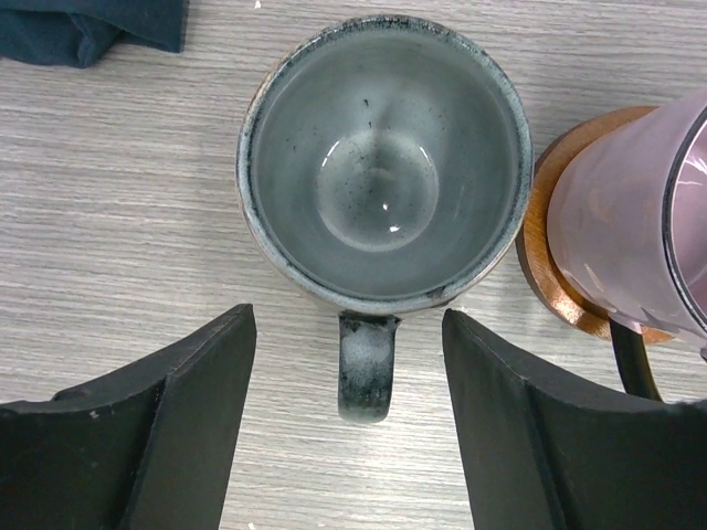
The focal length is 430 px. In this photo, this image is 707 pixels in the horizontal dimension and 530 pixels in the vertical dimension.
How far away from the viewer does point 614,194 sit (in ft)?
0.450

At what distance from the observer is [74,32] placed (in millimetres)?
191

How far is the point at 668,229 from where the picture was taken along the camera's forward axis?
113 millimetres

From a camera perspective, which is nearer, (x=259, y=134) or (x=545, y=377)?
(x=545, y=377)

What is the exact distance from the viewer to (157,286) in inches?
8.38

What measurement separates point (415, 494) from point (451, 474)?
0.82 inches

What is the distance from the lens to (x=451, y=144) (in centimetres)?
14.7

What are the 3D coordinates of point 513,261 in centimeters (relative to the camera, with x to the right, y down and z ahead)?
(7.7, -0.3, 20.9)

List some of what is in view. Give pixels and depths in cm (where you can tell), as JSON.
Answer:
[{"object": "purple cup", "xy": [635, 221], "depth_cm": 12.4}, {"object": "grey-green cup", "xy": [383, 155]}, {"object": "brown coaster", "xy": [547, 254], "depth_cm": 19.7}]

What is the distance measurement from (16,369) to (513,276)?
0.833 feet

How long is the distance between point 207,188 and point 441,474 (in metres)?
0.184

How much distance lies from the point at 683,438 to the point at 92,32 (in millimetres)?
230

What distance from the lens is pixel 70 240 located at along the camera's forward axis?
8.34 inches

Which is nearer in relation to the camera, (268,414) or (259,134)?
(259,134)

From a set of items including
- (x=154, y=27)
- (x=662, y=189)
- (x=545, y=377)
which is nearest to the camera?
(x=545, y=377)

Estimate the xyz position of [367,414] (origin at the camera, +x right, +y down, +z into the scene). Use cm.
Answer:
(0.4, 4.5, 13.3)

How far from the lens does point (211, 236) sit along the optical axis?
211 mm

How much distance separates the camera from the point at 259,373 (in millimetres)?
215
